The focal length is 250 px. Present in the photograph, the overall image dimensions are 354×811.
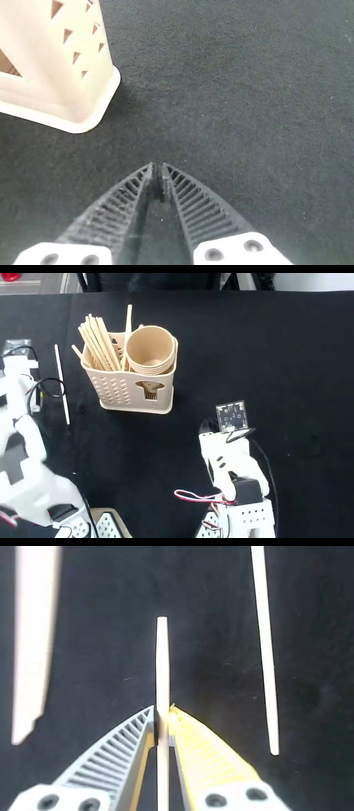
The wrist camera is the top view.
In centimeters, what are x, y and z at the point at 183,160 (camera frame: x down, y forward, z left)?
(2.3, 17.8, -0.7)

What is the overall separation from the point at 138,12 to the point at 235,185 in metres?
0.185

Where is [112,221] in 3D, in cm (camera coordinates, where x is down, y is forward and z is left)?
(3.4, 9.1, 2.2)

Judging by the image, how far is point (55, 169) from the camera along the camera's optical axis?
0.558ft

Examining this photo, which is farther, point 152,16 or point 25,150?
point 152,16

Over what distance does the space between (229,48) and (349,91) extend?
0.353ft

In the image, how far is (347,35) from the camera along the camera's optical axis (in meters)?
0.244

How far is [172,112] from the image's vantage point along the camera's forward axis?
195 millimetres

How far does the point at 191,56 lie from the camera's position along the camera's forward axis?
22.2cm

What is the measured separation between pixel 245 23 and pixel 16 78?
203 millimetres

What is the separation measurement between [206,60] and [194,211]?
0.156 metres

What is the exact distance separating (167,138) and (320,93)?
5.29 inches

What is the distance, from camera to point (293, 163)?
0.593 ft

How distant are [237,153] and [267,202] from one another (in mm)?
38

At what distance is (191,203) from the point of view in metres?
0.101

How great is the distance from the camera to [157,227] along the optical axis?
0.509 ft

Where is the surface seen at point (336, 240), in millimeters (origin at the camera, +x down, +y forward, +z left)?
(71, 158, -103)

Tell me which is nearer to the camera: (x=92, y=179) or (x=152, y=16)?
(x=92, y=179)

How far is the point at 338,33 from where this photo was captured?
0.245 m

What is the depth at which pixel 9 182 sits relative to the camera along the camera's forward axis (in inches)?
6.49
